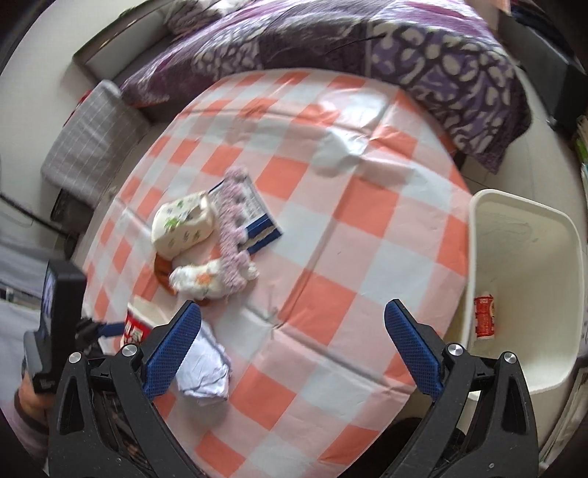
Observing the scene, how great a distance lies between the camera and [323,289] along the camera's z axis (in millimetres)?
206

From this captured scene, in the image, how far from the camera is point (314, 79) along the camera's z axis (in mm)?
333

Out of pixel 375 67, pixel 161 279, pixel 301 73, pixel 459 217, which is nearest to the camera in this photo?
pixel 459 217

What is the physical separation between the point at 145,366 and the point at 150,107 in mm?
1392

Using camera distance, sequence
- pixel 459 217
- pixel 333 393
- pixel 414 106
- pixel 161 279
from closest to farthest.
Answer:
pixel 333 393, pixel 459 217, pixel 161 279, pixel 414 106

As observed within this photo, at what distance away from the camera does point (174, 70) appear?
55.8cm

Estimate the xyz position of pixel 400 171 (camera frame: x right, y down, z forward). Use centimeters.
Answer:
(11.6, -7.5, 22.1)

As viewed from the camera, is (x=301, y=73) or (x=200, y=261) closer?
(x=200, y=261)

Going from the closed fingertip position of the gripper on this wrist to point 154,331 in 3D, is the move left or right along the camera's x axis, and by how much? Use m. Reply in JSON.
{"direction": "left", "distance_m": 0.062}

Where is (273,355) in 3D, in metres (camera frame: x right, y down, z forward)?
(-0.019, 0.109, 0.195)

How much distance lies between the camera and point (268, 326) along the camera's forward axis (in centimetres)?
20.8

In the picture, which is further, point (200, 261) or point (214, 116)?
point (214, 116)

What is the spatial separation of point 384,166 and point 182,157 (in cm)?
33.5

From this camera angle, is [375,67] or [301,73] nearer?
[375,67]

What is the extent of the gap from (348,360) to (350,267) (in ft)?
0.282

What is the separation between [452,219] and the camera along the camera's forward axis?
0.189m

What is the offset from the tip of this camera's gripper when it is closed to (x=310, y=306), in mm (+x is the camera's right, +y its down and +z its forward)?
(14, 25, 74)

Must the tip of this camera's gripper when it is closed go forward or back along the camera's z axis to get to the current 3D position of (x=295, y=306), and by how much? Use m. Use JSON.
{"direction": "forward", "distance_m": 0.079}

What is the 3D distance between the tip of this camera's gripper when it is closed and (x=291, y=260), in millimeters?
97

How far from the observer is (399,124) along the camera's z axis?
259 mm

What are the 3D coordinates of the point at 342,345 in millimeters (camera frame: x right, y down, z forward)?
(42, 92, 182)

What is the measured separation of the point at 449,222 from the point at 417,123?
16.6 centimetres

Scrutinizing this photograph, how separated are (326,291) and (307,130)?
20.4 cm

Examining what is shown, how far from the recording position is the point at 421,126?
0.256m

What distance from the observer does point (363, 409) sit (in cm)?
15.2

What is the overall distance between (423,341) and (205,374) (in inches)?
7.29

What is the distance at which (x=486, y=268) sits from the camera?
0.316 m
